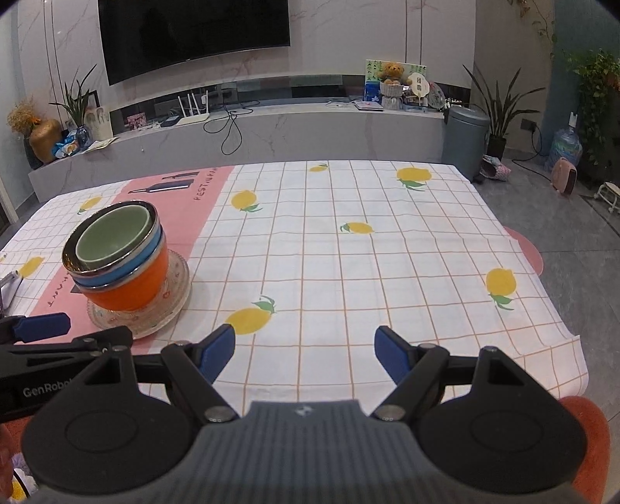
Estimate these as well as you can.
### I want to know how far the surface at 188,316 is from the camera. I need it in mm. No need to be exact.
331

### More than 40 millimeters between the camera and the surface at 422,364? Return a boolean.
True

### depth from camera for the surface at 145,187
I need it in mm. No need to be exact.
619

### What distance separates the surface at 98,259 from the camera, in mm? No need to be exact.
238

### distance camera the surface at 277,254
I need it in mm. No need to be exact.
408

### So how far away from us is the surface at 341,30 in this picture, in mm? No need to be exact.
1317

